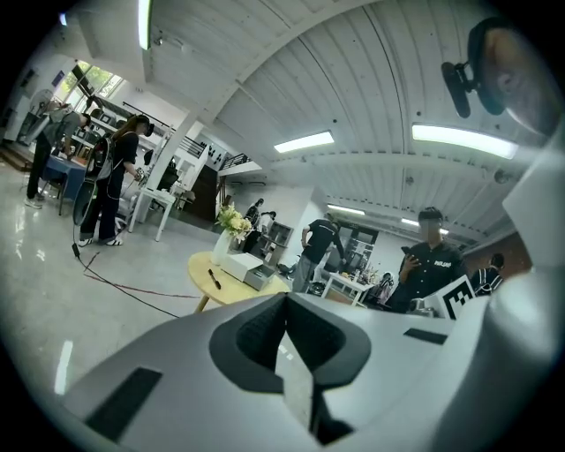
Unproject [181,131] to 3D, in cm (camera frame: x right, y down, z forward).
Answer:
(-221.2, -209.4, 208.9)

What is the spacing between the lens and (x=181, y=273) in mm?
1453

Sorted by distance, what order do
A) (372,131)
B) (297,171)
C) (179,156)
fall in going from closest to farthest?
(372,131)
(297,171)
(179,156)

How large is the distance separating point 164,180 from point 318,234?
371.0cm

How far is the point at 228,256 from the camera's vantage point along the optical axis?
64.9 centimetres

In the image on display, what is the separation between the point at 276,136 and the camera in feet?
8.38

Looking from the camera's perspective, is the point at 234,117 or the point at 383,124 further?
the point at 234,117

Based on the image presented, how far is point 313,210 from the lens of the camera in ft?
13.85

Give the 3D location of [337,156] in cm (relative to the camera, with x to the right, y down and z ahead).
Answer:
(107.5, -138.1, 232.0)

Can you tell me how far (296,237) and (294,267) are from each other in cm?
97.7

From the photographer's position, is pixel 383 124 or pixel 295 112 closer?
pixel 383 124

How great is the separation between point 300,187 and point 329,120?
2708 mm

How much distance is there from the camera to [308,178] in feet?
12.60

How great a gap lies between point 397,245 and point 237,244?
5.11 meters

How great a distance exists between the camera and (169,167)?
2657mm

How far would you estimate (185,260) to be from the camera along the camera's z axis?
1.81 metres

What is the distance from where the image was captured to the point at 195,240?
288.2 cm

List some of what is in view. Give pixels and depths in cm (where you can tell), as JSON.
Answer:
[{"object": "box", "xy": [251, 268]}, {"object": "table", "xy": [202, 270], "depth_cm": 54.3}]
